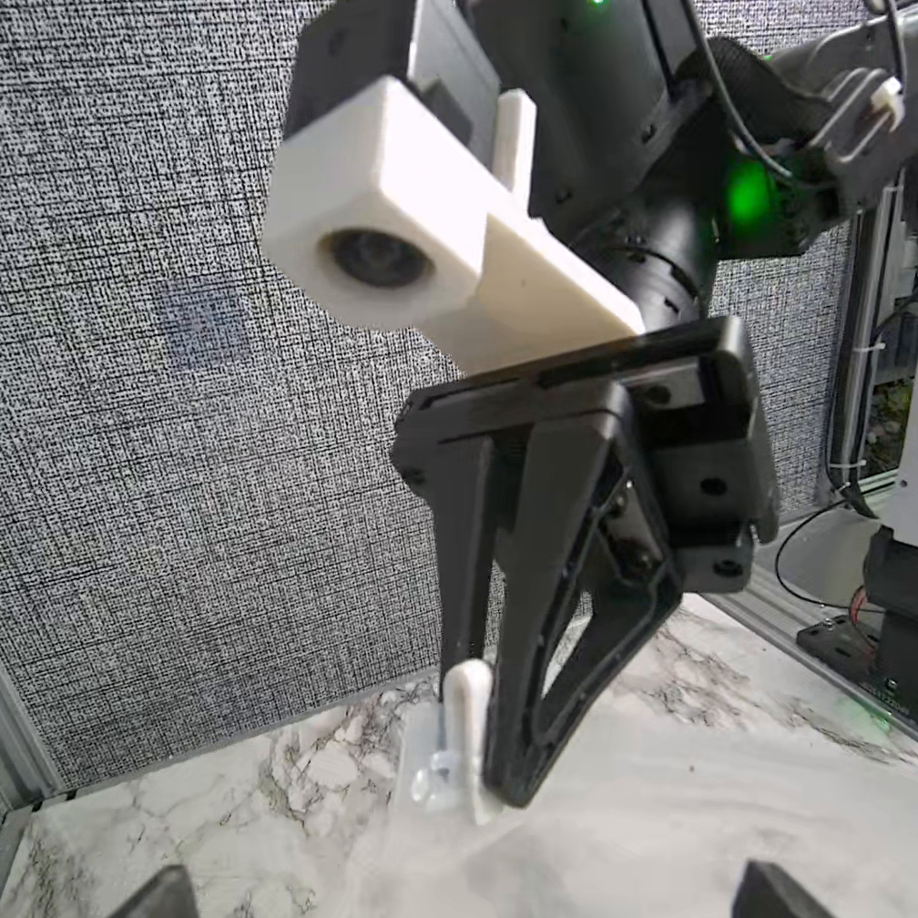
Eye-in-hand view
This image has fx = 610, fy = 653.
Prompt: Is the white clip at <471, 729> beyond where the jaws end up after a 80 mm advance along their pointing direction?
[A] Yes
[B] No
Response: B

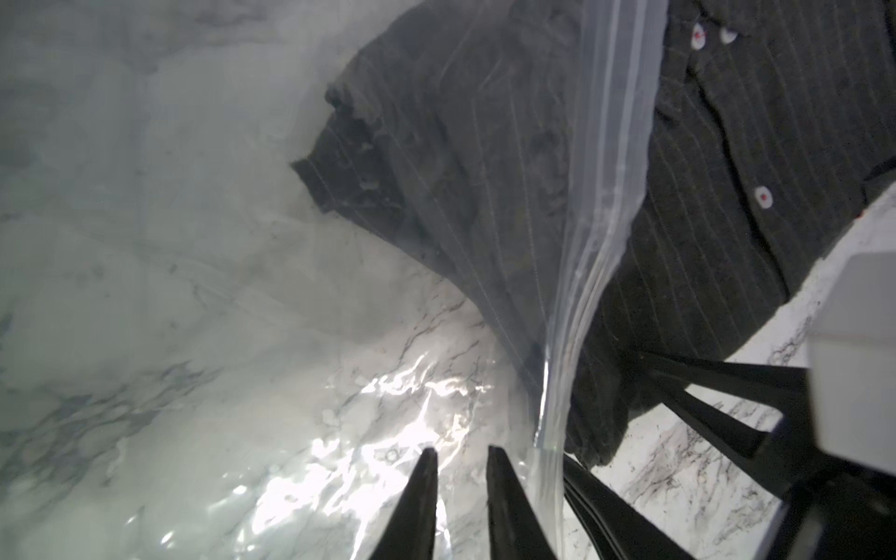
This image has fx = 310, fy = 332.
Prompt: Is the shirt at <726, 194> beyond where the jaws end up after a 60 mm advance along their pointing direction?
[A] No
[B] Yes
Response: B

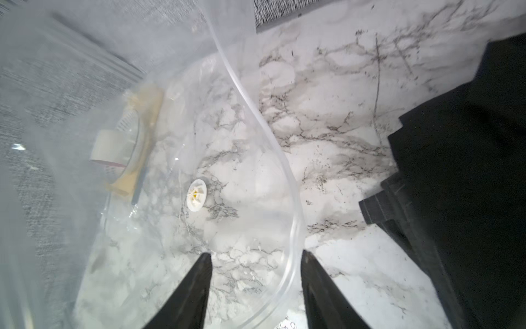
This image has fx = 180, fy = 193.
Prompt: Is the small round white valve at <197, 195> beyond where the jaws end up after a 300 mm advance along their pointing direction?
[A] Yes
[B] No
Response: B

